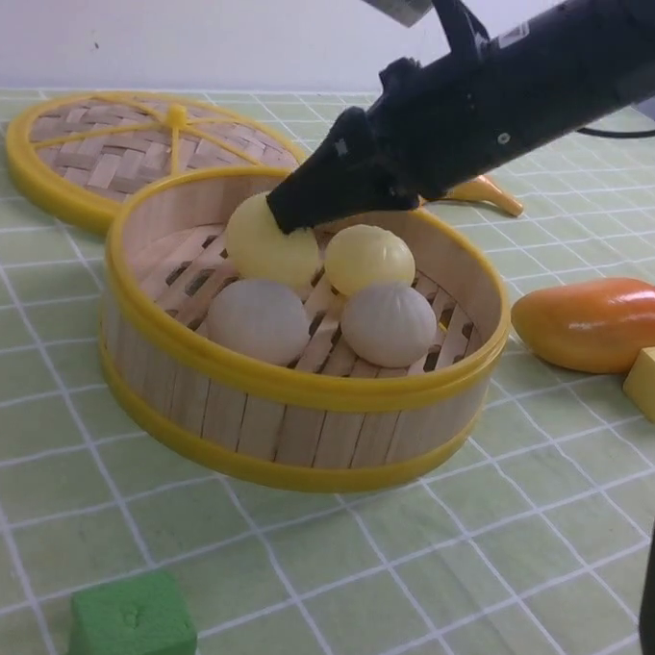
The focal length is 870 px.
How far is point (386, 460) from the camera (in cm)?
42.7
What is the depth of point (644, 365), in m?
0.551
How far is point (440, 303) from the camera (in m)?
0.526
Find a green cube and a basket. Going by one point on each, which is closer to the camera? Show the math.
Green cube: at (131, 634), depth ≈ 29.8 cm
Basket: at (96, 143), depth ≈ 59.1 cm
Comparison: 29.8 < 59.1
Answer: green cube
